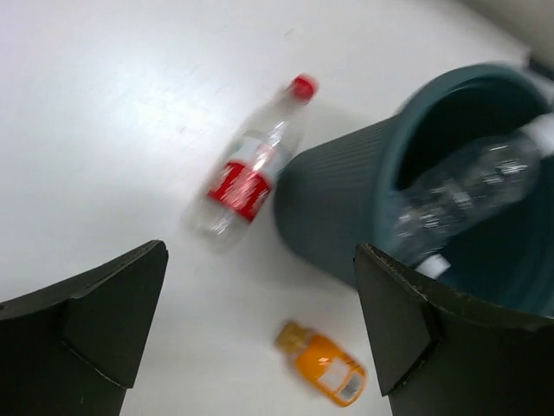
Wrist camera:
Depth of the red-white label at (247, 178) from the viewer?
Approx. 37.3 cm
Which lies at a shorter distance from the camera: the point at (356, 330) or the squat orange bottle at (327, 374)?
The squat orange bottle at (327, 374)
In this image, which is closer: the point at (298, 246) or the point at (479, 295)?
The point at (479, 295)
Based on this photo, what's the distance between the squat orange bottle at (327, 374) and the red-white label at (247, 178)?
Approx. 26.5 cm
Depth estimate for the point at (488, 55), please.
Approx. 60.7 cm
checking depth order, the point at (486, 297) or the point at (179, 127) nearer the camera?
The point at (486, 297)
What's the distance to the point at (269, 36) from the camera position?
Approx. 44.2 cm
